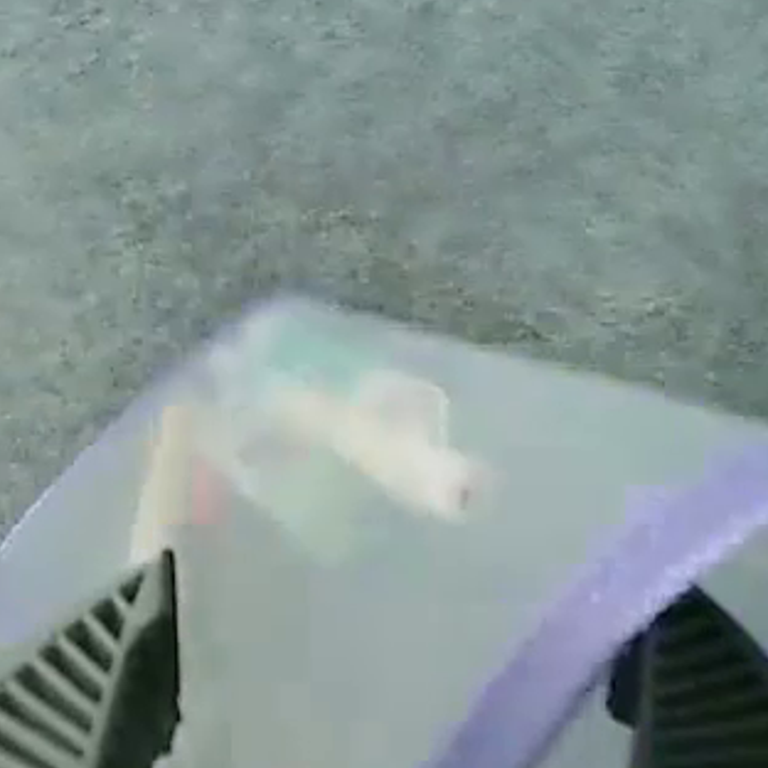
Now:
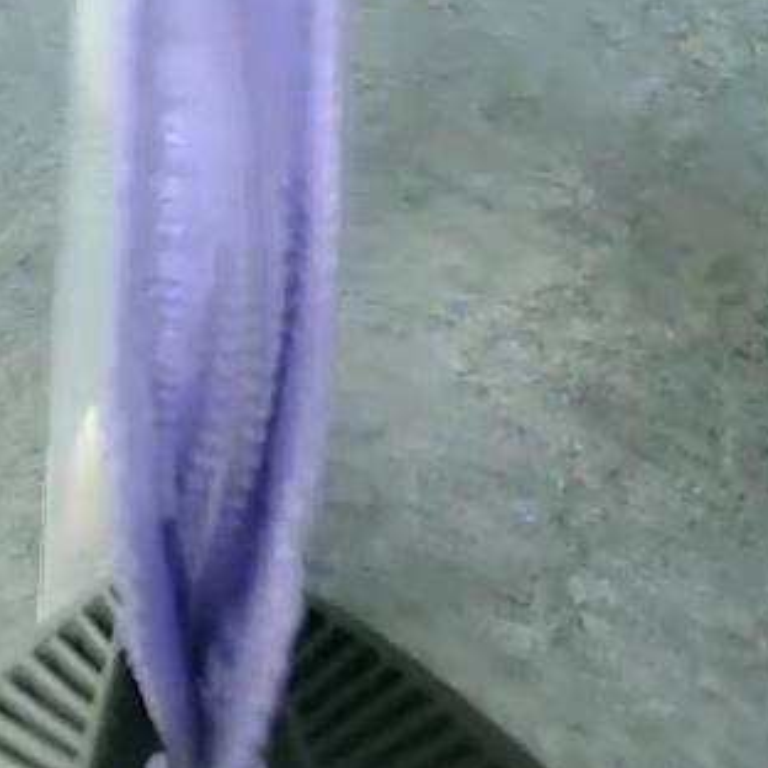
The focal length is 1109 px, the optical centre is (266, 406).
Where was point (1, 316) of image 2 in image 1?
[76, 241]
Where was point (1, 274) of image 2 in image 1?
[78, 188]
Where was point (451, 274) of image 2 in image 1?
[550, 278]
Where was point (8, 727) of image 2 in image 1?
on the gripper
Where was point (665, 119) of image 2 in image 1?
out of view
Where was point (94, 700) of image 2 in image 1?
on the gripper
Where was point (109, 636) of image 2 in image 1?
on the gripper
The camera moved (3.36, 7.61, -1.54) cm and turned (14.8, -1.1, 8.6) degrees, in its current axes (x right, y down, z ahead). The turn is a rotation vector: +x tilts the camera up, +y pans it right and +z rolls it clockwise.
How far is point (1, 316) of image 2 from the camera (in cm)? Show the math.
In image 1: (76, 241)
Lens distortion: small
With the camera's turn undone = (76, 241) rotated by (-14.8, 1.1, -8.6) degrees = (97, 557)
Disparity in y = 557 - 316 = 241 px
Pixels from centre = 557 - 406 = 151 px
Depth = (focal length * move down - pixels from centre * move ahead) / disparity = (1109 * 7.61 - 151 * (-1.54)) / 241 = (8439.49 - (-232.54)) / 241 = 8672.03 / 241 = 36.0 cm
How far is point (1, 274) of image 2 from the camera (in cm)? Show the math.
In image 1: (78, 188)
Lens distortion: small
With the camera's turn undone = (78, 188) rotated by (-14.8, 1.1, -8.6) degrees = (94, 505)
Disparity in y = 505 - 274 = 231 px
Pixels from centre = 505 - 406 = 99 px
Depth = (focal length * move down - pixels from centre * move ahead) / disparity = (1109 * 7.61 - 99 * (-1.54)) / 231 = (8439.49 - (-152.46)) / 231 = 8591.95 / 231 = 37.2 cm
